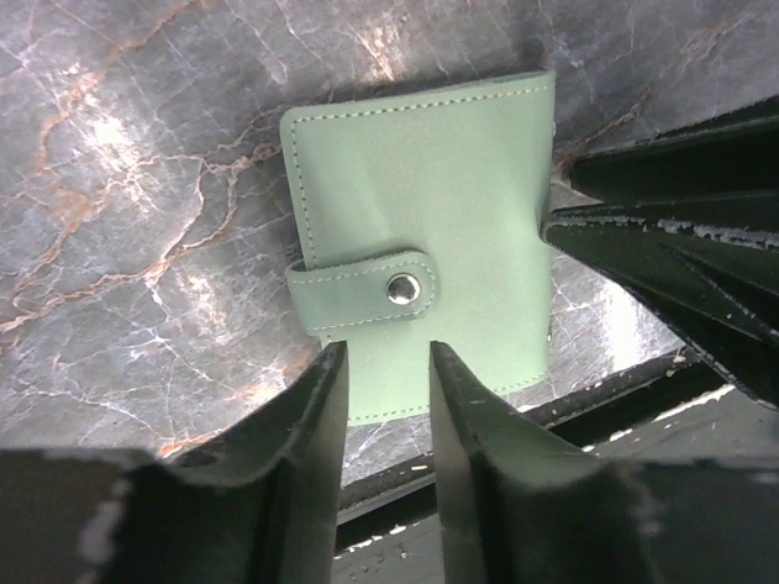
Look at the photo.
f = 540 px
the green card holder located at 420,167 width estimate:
75 millimetres.
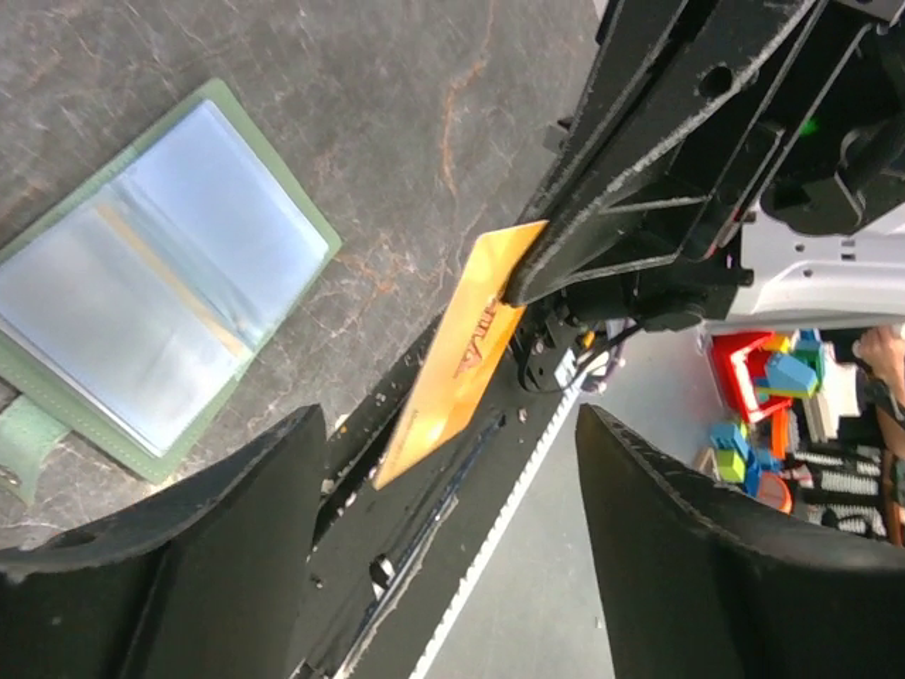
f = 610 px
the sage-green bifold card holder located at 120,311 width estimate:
104 millimetres.
